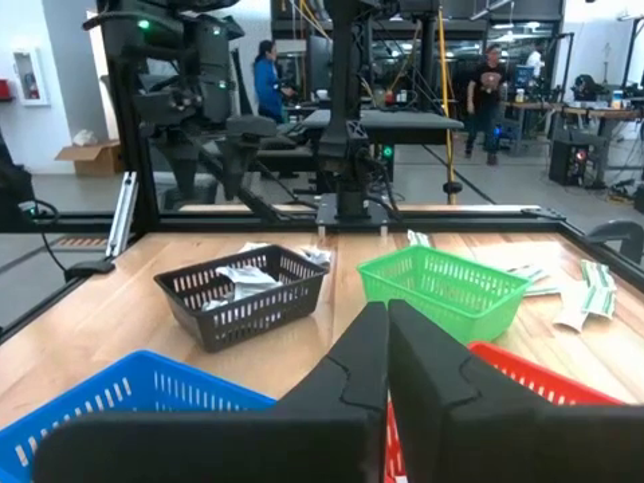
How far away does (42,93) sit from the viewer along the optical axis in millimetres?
3979

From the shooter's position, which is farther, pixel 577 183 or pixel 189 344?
pixel 577 183

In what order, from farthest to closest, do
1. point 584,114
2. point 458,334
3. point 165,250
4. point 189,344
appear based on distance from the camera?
point 584,114 → point 165,250 → point 189,344 → point 458,334

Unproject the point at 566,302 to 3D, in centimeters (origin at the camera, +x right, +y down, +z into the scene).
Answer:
(29.7, 7.4, 50.6)

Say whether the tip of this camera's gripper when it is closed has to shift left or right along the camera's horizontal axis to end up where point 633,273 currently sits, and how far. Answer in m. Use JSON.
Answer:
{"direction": "right", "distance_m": 0.398}

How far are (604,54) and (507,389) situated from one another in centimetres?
455.5

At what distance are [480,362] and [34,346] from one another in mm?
508

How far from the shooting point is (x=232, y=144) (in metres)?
0.51

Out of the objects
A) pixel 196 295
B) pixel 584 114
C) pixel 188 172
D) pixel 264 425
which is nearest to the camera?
pixel 264 425

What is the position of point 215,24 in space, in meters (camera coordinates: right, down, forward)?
(-0.121, -0.248, 0.505)

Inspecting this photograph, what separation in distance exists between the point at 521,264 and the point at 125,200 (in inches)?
25.12

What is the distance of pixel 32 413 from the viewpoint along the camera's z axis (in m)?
0.28

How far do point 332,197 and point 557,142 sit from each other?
3.53 m

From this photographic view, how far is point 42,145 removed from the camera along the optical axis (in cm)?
411.6

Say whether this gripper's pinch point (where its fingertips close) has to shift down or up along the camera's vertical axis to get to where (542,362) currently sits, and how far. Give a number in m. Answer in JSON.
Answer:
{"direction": "down", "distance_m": 0.098}

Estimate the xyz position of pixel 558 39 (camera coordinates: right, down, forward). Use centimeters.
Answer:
(205.3, -175.0, 362.5)

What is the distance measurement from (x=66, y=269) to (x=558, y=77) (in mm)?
4278

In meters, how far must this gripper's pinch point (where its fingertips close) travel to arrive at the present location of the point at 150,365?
0.28

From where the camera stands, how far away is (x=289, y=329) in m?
0.47

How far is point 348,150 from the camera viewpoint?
714mm

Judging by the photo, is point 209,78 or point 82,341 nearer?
point 82,341

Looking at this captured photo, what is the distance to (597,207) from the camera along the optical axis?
124.57 inches

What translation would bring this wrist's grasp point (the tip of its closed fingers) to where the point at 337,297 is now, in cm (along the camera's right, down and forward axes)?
(0.2, 4.9, 42.7)

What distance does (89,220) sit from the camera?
80.5cm

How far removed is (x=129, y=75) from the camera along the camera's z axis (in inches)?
28.13

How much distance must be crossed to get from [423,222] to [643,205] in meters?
3.31

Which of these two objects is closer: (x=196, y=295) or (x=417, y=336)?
(x=417, y=336)
